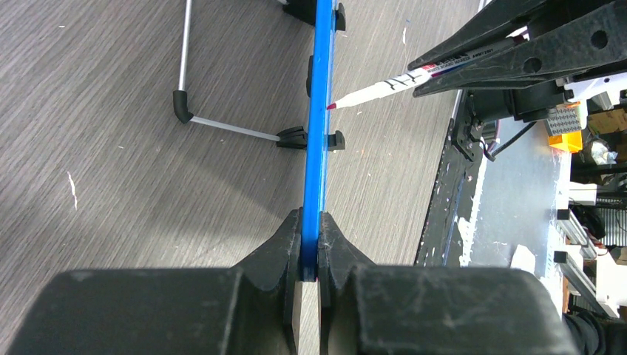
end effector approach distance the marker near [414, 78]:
10.1 cm
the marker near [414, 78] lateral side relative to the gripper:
right
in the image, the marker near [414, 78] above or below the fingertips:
above
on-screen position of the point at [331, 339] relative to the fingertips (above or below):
below
